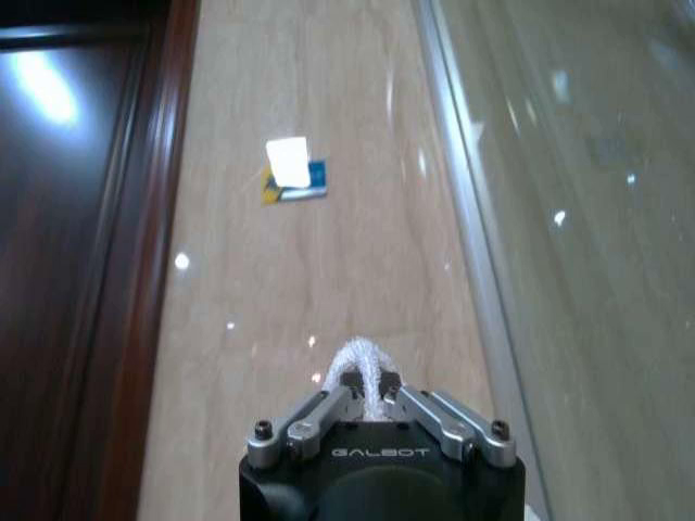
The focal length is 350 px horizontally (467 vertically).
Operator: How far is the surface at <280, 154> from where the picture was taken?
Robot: 660 mm
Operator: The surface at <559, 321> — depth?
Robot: 546 mm
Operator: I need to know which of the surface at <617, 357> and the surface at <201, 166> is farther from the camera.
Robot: The surface at <201, 166>
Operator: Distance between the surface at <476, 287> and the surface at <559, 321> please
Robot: 135 mm
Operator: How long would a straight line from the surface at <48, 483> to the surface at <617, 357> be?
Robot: 920 mm
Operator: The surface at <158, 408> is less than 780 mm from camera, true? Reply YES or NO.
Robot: YES
